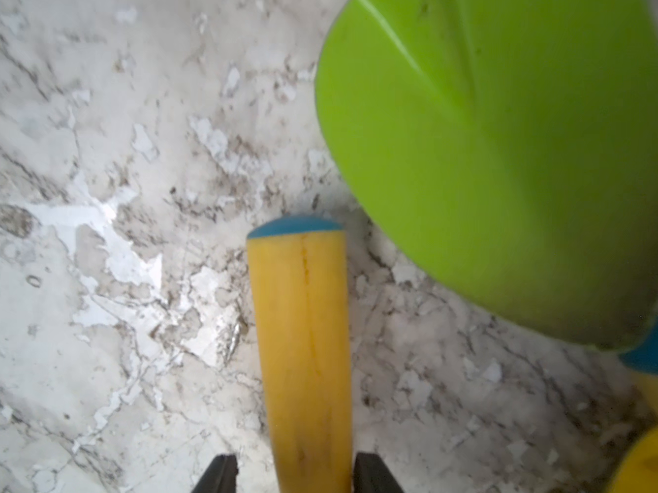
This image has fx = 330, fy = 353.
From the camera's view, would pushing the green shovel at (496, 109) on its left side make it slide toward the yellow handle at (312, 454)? no
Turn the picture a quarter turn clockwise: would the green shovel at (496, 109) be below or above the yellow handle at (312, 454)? below
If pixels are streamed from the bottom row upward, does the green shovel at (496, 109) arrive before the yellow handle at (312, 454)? no
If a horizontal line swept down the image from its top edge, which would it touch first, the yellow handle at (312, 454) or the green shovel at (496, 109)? the green shovel
